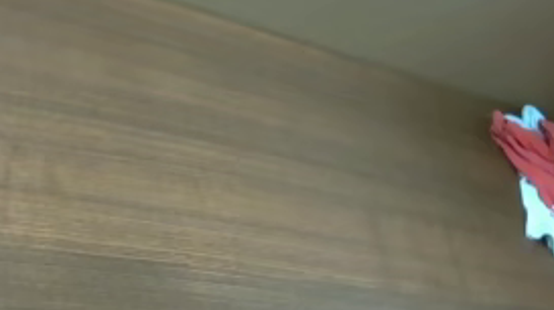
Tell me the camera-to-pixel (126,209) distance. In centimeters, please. 54.5
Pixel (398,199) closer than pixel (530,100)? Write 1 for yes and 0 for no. 1
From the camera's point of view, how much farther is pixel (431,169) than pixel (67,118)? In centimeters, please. 25.2
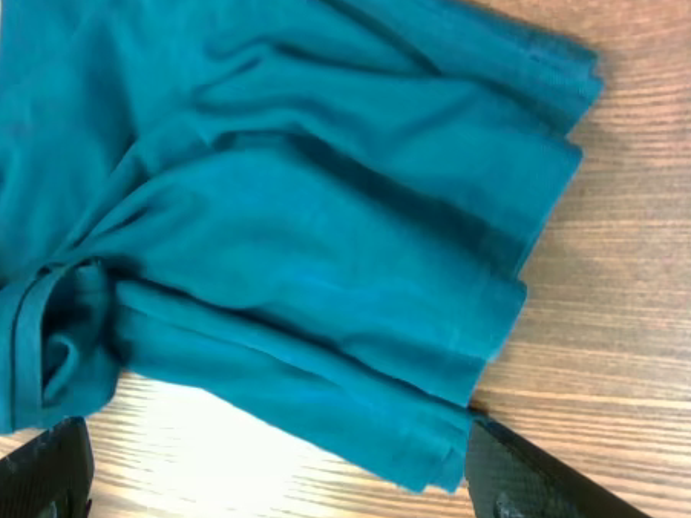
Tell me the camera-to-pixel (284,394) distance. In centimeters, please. 31.8
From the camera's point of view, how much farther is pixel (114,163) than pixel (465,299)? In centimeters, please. 6.6
